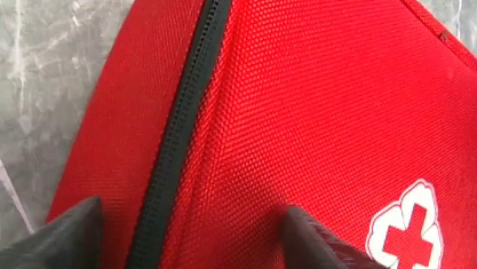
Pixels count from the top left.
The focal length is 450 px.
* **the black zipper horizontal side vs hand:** Left
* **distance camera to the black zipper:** 117 mm
